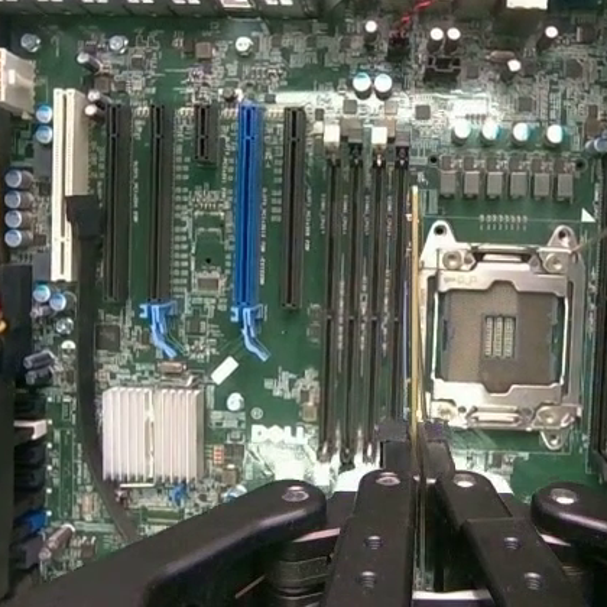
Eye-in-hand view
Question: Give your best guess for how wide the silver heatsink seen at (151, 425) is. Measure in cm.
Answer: ~4.6cm

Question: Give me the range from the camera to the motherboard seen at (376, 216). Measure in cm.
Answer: ~26.0cm

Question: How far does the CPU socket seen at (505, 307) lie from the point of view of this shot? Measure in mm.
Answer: ~259mm

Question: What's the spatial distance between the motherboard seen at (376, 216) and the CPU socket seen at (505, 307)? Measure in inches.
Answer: ~2.8in

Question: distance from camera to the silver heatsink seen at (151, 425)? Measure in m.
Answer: ~0.262m

